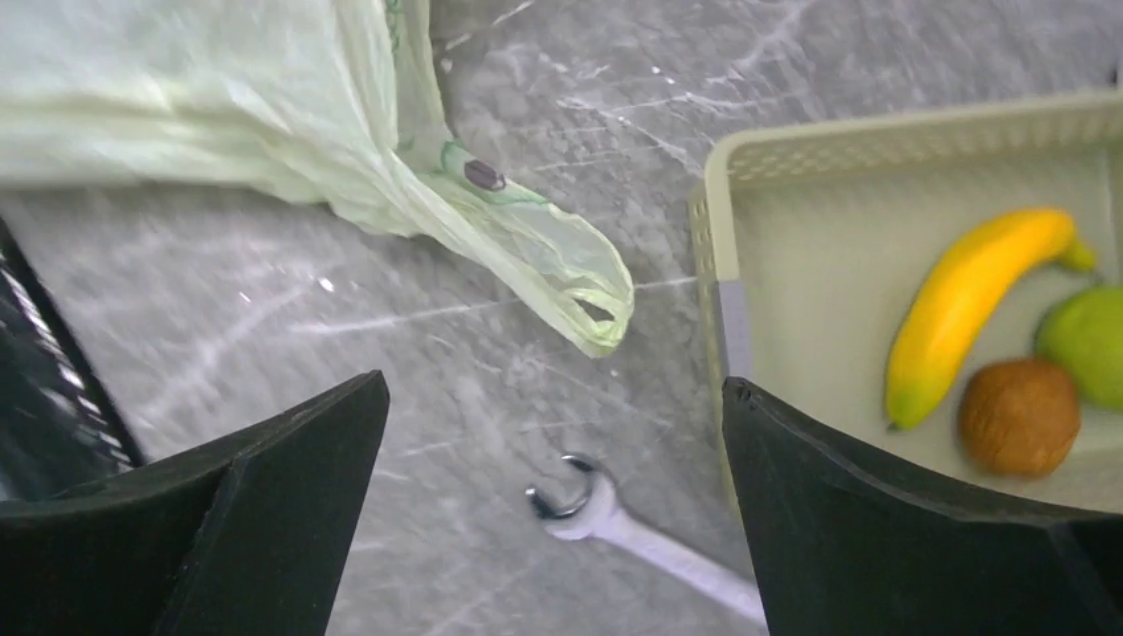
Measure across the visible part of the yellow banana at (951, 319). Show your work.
True size ≈ 13.4 cm
Edge pixels: (886, 377), (1068, 216)
Size in pixels = √((1068 - 886)² + (377 - 216)²) = 243 px
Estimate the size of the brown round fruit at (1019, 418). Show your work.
True size ≈ 6.6 cm
Edge pixels: (1019, 358), (1019, 477)
Size in pixels = 477 - 358 = 119 px
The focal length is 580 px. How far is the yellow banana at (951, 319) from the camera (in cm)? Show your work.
Depth = focal length · true size / size in pixels = 580 · 13.4 / 243 = 32.0 cm
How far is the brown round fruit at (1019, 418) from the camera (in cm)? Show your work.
Depth = focal length · true size / size in pixels = 580 · 6.6 / 119 = 32.2 cm
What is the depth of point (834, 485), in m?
0.085
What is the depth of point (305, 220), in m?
0.324
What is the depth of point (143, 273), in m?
0.319
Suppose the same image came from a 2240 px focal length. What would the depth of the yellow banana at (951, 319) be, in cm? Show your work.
Depth = focal length · true size / size in pixels = 2240 · 13.4 / 243 = 123.5 cm
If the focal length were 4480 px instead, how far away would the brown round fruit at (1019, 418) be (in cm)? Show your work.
Depth = focal length · true size / size in pixels = 4480 · 6.6 / 119 = 248.5 cm
